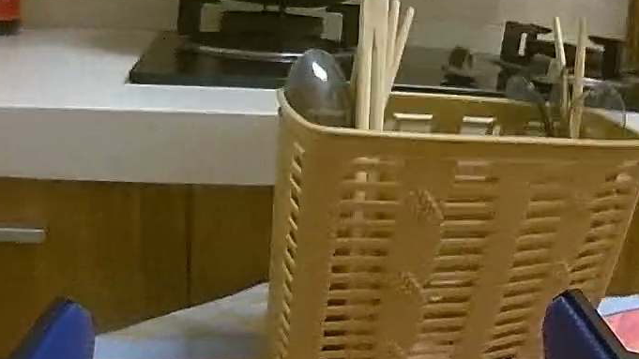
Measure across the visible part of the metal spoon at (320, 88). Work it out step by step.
True size ≈ 3.2 cm
Endpoints: (283, 88), (350, 88)
Apparent size = 350 − 283 = 67 px
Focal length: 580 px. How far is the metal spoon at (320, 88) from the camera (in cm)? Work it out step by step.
Distance from the camera = focal length × true size / apparent size = 580 × 3.2 / 67 = 27.7 cm
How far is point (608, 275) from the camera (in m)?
0.282
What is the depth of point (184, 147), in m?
0.372
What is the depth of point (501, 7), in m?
1.033
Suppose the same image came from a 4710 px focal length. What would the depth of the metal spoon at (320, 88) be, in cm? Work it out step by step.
Distance from the camera = focal length × true size / apparent size = 4710 × 3.2 / 67 = 225.0 cm
